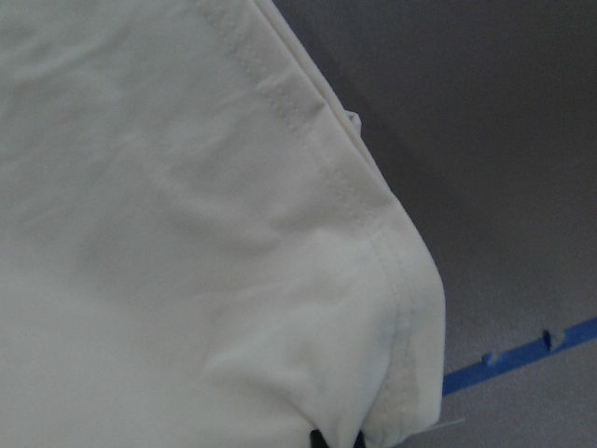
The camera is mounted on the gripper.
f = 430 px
closer to camera: pixel (322, 345) or pixel (431, 428)?
a: pixel (431, 428)
b: pixel (322, 345)
b
closer to camera: pixel (398, 406) or pixel (320, 232)?
a: pixel (398, 406)
b: pixel (320, 232)
a
Could you estimate how far pixel (38, 346) is from the camera?
a: 22.0 in
b: 12.7 in
c: 7.4 in
d: 4.3 in
c
What is the depth value of pixel (6, 98)?
a: 4.7 in
b: 7.3 in
b
distance camera pixel (147, 182)
a: 1.1 in
b: 7.3 in
c: 3.9 in
d: 2.1 in
b
